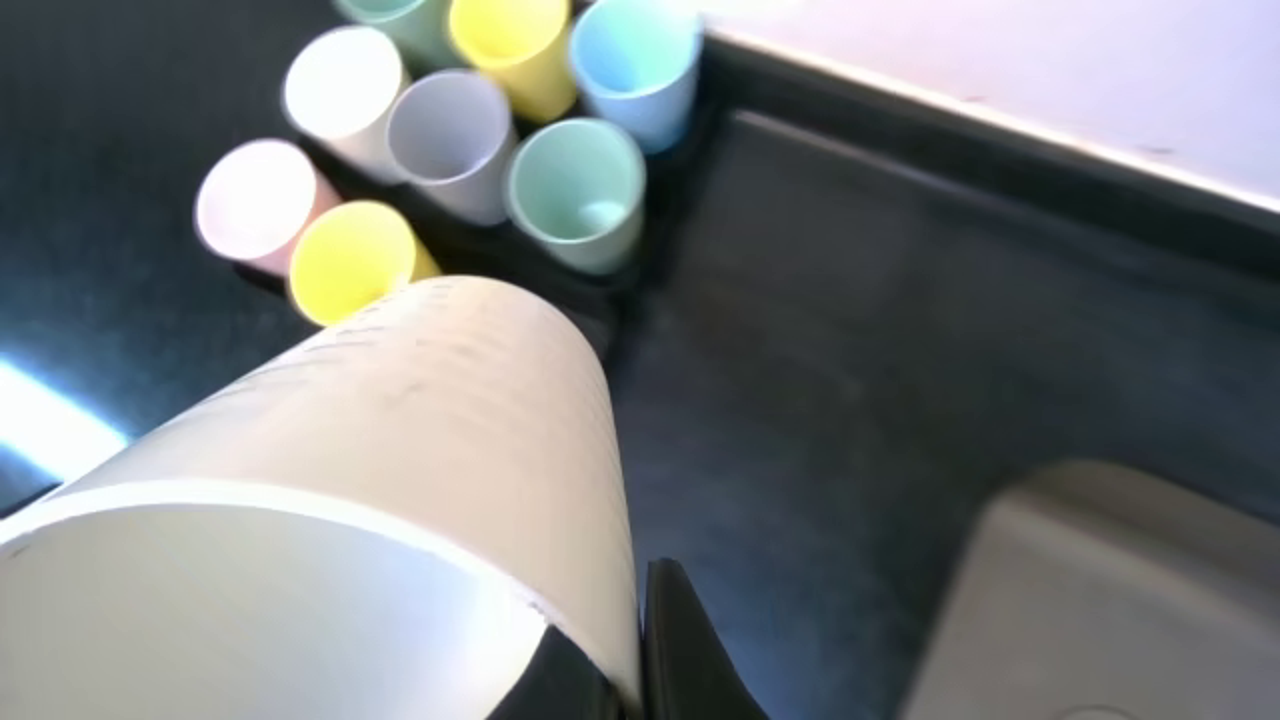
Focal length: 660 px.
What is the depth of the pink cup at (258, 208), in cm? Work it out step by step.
Physical size ~ 7.5 cm
Edge pixels: (224, 257), (299, 151)
Size in pixels = sqrt((299 - 224)**2 + (257 - 151)**2) = 130 px
Distance from the camera = focal length * physical size / size in pixels = 660 * 7.5 / 130 = 38.1 cm
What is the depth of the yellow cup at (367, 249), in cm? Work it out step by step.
Physical size ~ 7.2 cm
Edge pixels: (291, 286), (410, 229)
Size in pixels = sqrt((410 - 291)**2 + (286 - 229)**2) = 132 px
Distance from the camera = focal length * physical size / size in pixels = 660 * 7.2 / 132 = 36.0 cm
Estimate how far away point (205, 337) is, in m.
0.464
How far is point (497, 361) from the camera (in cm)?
11.3
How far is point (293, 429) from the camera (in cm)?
7.3
